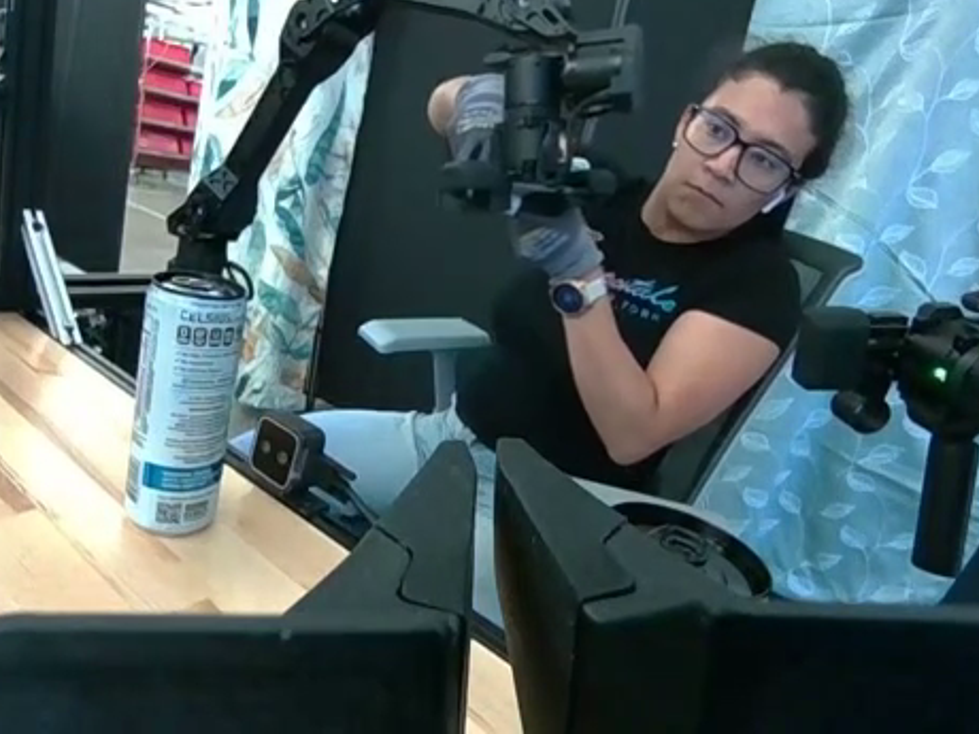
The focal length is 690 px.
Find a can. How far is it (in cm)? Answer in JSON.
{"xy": [194, 301], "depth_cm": 39.4}
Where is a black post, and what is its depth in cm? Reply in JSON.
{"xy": [30, 22], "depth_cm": 63.0}
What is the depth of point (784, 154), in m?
0.655
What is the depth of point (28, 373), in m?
0.601
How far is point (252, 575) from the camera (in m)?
0.414
